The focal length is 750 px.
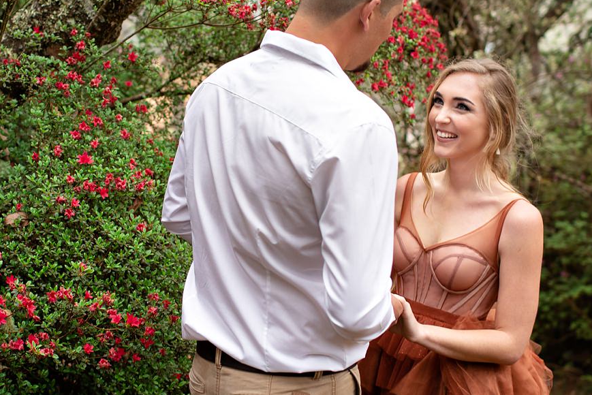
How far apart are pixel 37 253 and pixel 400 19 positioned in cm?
239

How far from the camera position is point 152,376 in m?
2.77

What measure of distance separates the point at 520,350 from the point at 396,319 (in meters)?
0.51

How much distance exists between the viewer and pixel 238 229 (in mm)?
1822

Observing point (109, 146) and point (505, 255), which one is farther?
point (109, 146)

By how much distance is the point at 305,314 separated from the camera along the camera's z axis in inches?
71.5

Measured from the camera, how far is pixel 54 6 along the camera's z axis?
3.42 m

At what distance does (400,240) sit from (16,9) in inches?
74.2

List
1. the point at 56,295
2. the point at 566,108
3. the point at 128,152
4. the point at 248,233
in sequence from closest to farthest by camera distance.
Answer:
the point at 248,233 → the point at 56,295 → the point at 128,152 → the point at 566,108

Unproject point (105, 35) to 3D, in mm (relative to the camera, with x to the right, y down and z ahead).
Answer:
(-941, -801, 3631)

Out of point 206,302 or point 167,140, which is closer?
point 206,302

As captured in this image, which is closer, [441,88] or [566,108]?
[441,88]

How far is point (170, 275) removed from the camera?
2.75 metres

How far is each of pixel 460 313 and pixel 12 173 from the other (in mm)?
1750

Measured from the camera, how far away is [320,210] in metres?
1.72

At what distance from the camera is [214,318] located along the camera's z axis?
1.93 metres

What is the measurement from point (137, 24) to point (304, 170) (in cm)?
260

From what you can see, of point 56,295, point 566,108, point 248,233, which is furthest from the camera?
point 566,108

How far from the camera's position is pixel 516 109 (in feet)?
8.99

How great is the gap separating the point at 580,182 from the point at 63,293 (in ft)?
18.8

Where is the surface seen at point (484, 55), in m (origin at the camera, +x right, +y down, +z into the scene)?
(1.54, -1.17, 6.27)

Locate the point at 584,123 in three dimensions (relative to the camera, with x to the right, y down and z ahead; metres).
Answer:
(2.73, -0.71, 7.35)

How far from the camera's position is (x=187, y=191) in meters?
2.02
